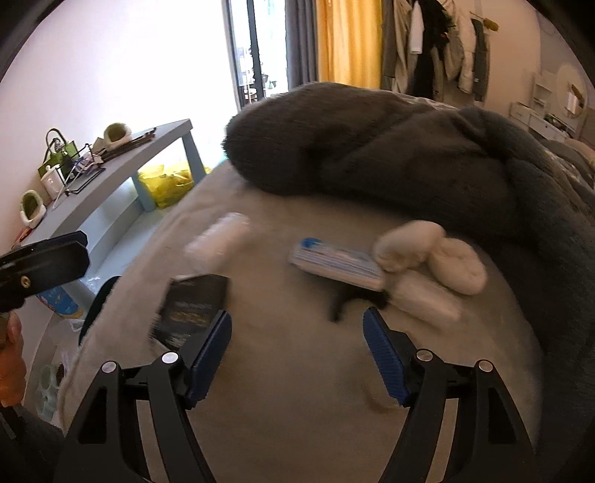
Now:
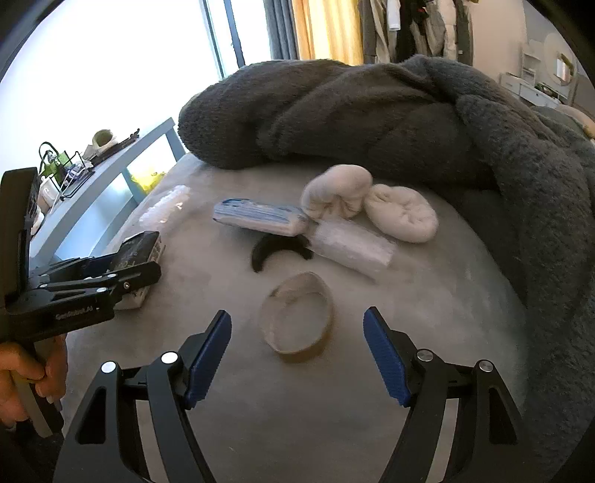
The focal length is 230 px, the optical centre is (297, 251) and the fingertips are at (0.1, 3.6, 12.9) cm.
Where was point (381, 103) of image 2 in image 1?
[449, 155]
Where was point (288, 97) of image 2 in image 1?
[359, 131]
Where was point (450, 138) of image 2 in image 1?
[500, 198]
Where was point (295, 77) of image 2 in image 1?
[366, 110]
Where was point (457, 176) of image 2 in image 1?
[500, 232]
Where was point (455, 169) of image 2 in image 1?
[500, 226]
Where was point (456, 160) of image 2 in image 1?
[503, 219]
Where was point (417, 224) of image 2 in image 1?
[472, 279]
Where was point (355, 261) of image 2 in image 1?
[432, 316]
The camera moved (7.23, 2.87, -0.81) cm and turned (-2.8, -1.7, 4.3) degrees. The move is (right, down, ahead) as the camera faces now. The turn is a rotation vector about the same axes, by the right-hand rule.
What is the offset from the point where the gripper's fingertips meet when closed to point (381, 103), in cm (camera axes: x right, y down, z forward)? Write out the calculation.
Match in image 1: (449, 155)
Lens distortion: too large to triangulate
Estimated depth: about 18.8 cm
Right of the camera: about 8.7 cm
Down from the camera: about -15.1 cm
From the fingertips = (right, down, depth) - fingertips = (8.7, -15.1, 18.8) - (0.1, 3.6, 12.9) = (8.6, -18.7, 5.9) cm
Between the fingers? no
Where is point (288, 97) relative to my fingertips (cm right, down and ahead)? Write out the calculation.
Match in image 1: (359, 131)
Lens distortion: too large to triangulate
Estimated depth: about 21.5 cm
Right of the camera: about -1.0 cm
Down from the camera: about -17.2 cm
From the fingertips = (right, down, depth) - fingertips = (-1.0, -17.2, 21.5) - (0.1, 3.6, 12.9) = (-1.1, -20.8, 8.6) cm
Between the fingers? no
